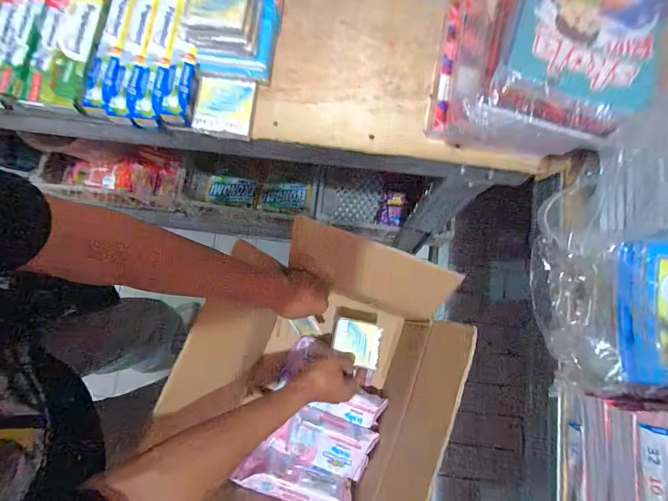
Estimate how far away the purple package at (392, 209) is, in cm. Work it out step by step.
Endpoints: (396, 191), (388, 226)
Real span ~ 11.2 cm
Span in pixels = sqrt((396 - 388)**2 + (226 - 191)**2) = 36 px
Focal length ~ 360 px
Distance = focal length * real span / span in pixels = 360 * 11.2 / 36 = 112.0 cm
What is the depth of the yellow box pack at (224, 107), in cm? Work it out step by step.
Endpoints: (194, 101), (254, 110)
Real span ~ 8.3 cm
Span in pixels = sqrt((254 - 194)**2 + (110 - 101)**2) = 61 px
Distance = focal length * real span / span in pixels = 360 * 8.3 / 61 = 49.0 cm
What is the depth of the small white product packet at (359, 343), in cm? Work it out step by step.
Endpoints: (331, 338), (379, 347)
Real span ~ 8.4 cm
Span in pixels = sqrt((379 - 331)**2 + (347 - 338)**2) = 49 px
Distance = focal length * real span / span in pixels = 360 * 8.4 / 49 = 61.7 cm
